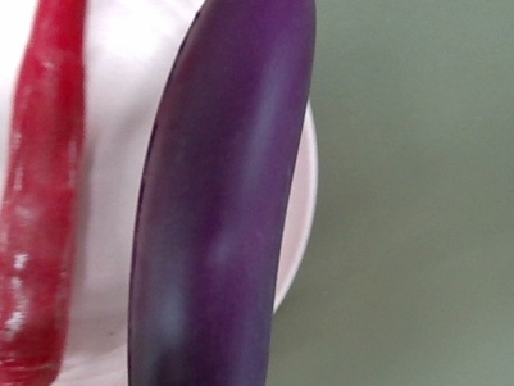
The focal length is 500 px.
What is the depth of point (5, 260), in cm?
17.8
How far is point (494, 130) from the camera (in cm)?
23.5
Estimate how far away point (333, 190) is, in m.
0.224
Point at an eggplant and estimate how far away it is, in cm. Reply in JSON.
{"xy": [219, 160], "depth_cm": 10.2}
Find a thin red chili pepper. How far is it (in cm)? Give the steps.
Pixel: (28, 300)
Edge pixels: (7, 177), (77, 187)
Apparent span = √((77 − 7)² + (187 − 177)²) = 71 px
Actual span ≈ 2.4 cm
Depth = focal length × actual span ÷ apparent span = 500 × 2.4 ÷ 71 = 16.9 cm
